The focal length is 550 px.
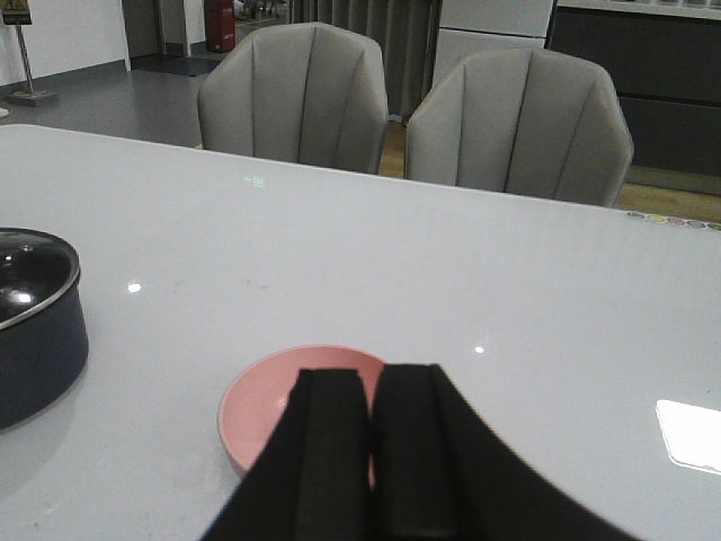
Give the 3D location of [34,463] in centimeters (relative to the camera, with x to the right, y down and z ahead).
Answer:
(-22.3, 14.2, 38.6)

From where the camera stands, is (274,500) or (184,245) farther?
(184,245)

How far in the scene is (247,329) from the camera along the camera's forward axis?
535mm

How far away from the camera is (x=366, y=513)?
7.2 cm

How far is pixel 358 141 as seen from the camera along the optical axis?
1.328 metres

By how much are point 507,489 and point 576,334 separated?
1.762ft

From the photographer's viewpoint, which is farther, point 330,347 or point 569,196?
point 569,196

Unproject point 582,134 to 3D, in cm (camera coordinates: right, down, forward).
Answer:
(48.5, -26.3, 119.9)

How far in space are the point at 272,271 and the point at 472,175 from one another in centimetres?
80.4

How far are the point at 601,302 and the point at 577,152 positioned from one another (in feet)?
2.249

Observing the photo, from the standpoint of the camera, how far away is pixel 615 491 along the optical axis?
15.58 inches

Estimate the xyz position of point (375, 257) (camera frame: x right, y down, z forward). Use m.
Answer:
(0.023, 0.000, 0.680)

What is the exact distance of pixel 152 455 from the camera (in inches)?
15.69

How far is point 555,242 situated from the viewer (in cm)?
74.6

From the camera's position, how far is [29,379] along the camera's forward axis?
1.316 ft

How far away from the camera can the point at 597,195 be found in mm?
1176

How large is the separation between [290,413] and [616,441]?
0.425m

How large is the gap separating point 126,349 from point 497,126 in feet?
3.370

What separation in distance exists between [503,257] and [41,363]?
512 millimetres

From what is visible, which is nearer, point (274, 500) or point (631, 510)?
point (274, 500)

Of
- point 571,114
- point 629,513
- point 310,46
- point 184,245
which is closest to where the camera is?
point 629,513

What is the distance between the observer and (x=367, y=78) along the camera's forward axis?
4.305 feet

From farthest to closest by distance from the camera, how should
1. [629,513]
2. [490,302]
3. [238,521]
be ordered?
[490,302], [629,513], [238,521]
